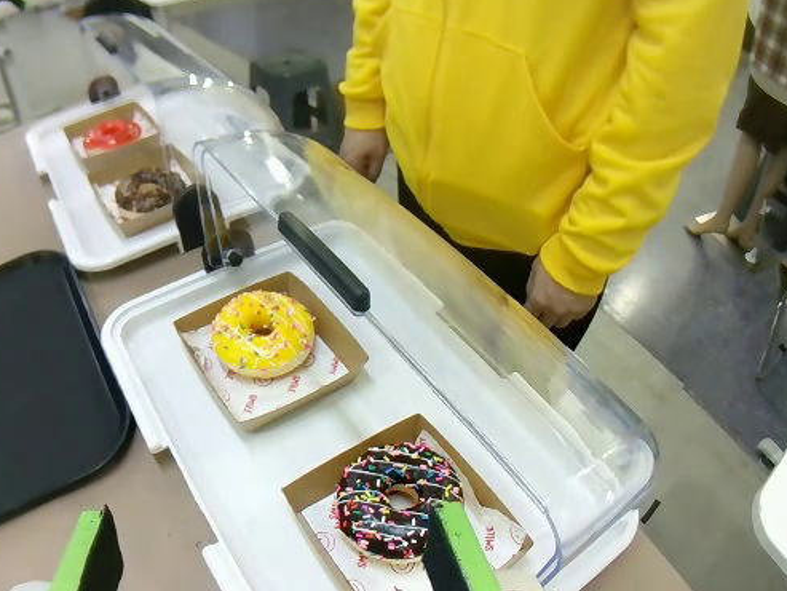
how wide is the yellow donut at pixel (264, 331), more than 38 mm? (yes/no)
yes

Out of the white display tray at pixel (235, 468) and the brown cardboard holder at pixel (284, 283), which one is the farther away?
brown cardboard holder

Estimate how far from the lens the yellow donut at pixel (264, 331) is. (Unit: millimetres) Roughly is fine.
531

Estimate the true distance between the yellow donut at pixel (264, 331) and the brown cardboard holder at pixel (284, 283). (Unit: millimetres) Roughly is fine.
70

